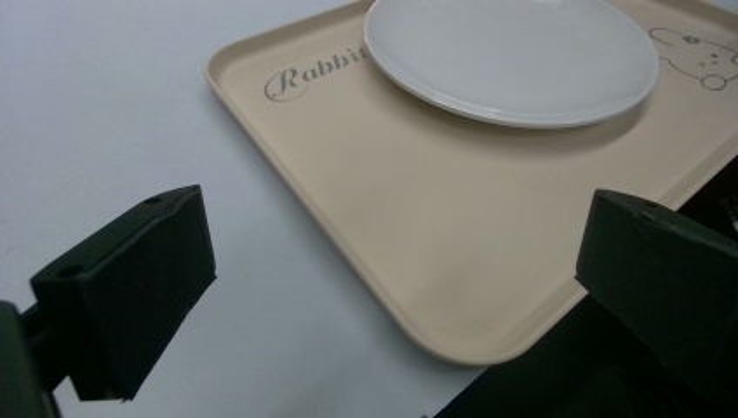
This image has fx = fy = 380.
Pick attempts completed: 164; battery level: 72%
what depth is pixel <697, 173> at
Answer in m.
I'd estimate 0.213 m.
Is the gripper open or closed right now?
The gripper is open.
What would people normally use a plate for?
Serving or eating food.
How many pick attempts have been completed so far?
164 pick attempts have been completed.
Report the depth difference of pixel <395, 305> with respect to pixel <180, 211>. Answer in m.
Just about 0.083 m.
farther from camera: the tray at <348, 194> or the plate at <509, 53>?
That's the plate.
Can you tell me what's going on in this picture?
A gripper with two dark fingers is held over a pale surface where a white plate sits on a beige tray decorated with lettering and a line drawing.
